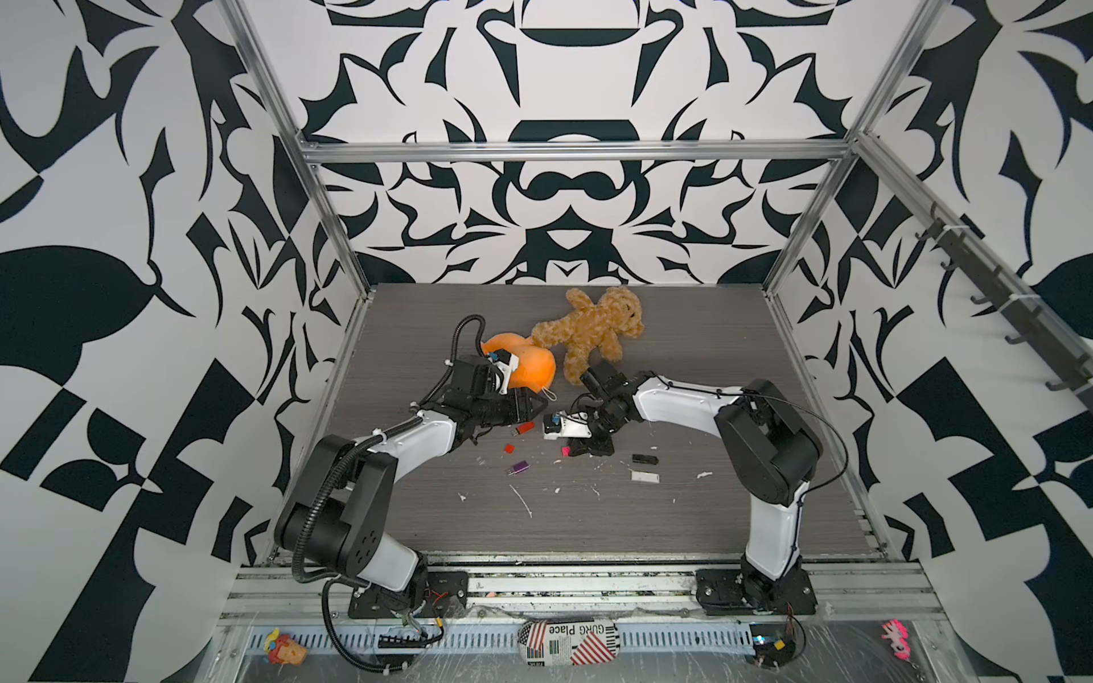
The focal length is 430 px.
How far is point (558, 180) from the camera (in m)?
1.014
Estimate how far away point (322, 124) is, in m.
0.908
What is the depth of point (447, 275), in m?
1.235
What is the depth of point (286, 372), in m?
0.927
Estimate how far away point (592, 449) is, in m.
0.815
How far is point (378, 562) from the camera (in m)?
0.548
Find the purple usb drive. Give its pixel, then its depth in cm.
(520, 468), 89.8 cm
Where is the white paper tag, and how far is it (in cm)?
(646, 477), 88.4 cm
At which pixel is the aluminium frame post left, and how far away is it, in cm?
(282, 115), 86.5 cm
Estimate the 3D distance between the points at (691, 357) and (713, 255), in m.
0.310
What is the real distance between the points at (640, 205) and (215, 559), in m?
1.111
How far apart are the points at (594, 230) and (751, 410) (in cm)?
68.9
